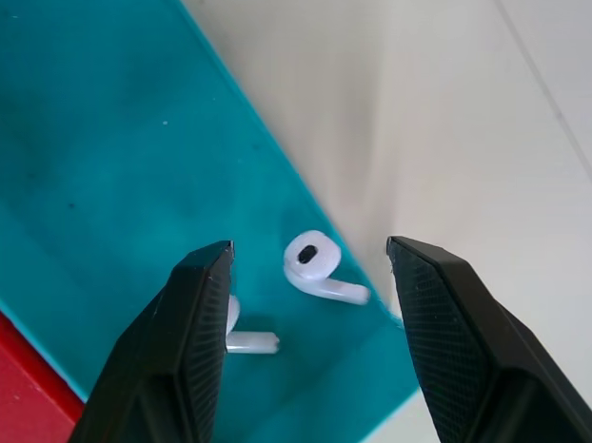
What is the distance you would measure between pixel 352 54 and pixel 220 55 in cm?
5.3

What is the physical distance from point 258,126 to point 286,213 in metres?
0.036

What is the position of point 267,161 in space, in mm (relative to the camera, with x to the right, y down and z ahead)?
(-11, -24, 149)

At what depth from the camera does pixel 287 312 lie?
0.151 meters

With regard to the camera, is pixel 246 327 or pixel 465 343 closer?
pixel 465 343

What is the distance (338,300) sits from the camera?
5.87 inches

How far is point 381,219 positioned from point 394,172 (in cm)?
2.1

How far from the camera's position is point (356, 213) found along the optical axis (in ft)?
0.505

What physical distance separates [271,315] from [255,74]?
3.69 inches

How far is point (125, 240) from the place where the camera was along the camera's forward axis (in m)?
0.136

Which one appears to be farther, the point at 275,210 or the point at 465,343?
the point at 275,210

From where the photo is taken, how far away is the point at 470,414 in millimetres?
63

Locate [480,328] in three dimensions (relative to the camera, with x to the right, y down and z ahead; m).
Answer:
(0.031, 0.018, 0.062)

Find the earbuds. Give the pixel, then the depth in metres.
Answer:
(316, 267), 0.133 metres

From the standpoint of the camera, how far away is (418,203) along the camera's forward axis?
162 millimetres

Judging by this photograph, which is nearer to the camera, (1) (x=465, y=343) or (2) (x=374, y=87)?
(1) (x=465, y=343)

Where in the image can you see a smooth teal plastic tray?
[106,163]

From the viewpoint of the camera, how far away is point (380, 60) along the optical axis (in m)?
0.154

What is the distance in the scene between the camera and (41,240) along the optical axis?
0.128 m
